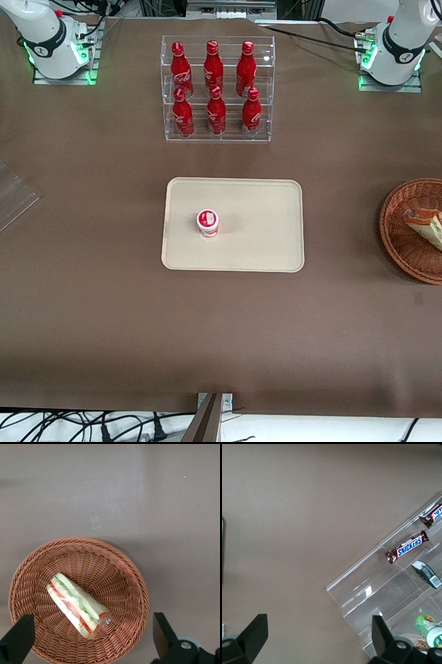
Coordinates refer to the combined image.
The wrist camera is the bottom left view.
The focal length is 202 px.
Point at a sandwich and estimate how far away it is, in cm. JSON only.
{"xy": [78, 605], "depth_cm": 38.1}
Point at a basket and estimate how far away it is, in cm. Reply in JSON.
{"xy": [23, 576], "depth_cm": 42.6}
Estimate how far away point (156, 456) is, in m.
0.437
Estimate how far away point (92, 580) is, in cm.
45.5
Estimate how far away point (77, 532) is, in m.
0.461
